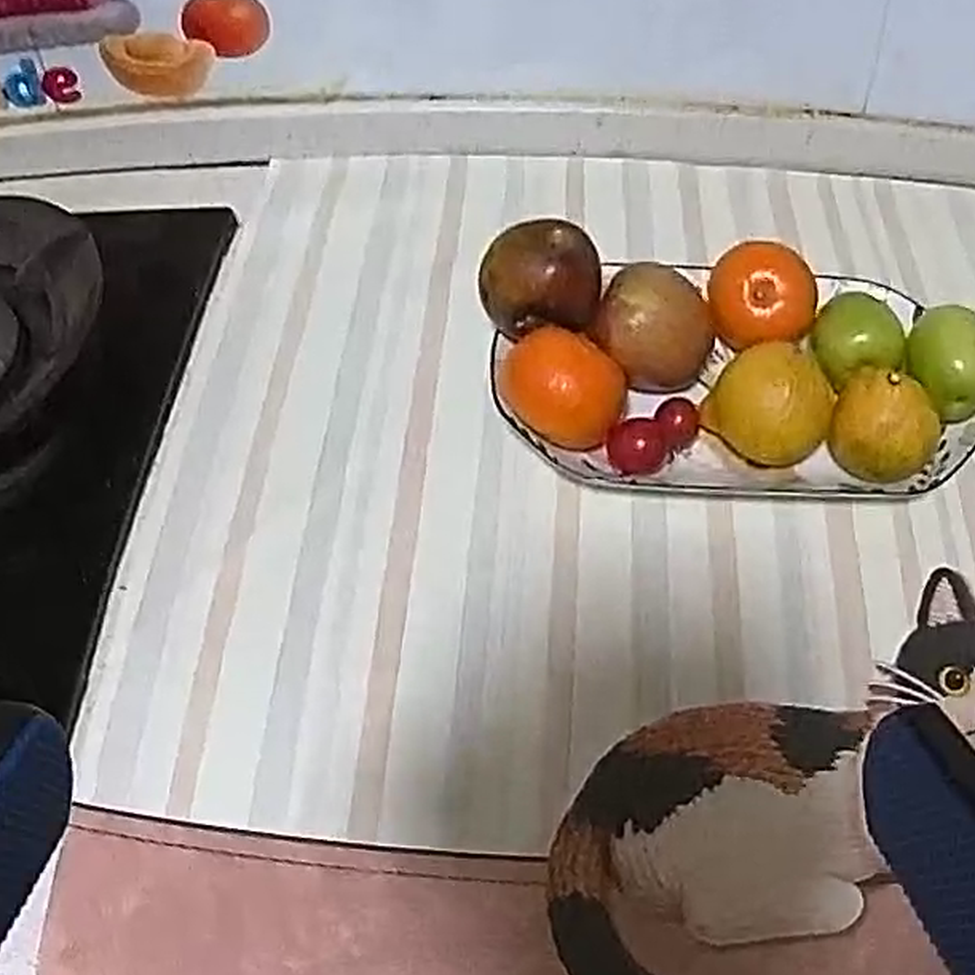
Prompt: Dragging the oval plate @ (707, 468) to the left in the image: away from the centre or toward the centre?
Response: toward the centre

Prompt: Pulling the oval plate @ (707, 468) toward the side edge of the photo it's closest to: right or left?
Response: right

